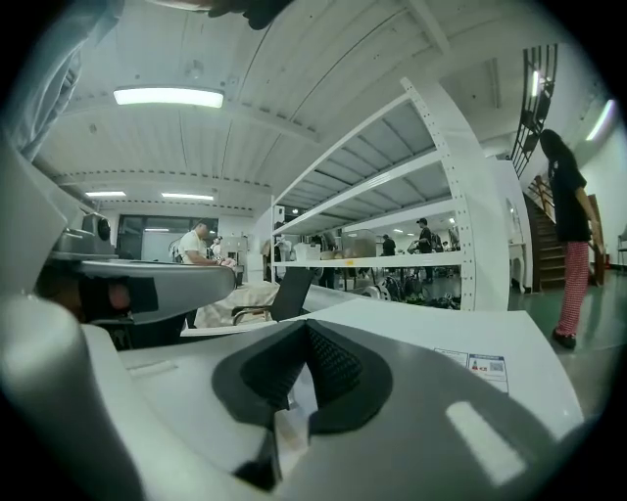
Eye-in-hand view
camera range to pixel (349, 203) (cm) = 103
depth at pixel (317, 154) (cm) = 207
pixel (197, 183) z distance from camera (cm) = 250
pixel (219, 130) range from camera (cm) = 155
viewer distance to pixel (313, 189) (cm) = 161
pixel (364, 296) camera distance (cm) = 149
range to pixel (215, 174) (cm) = 258
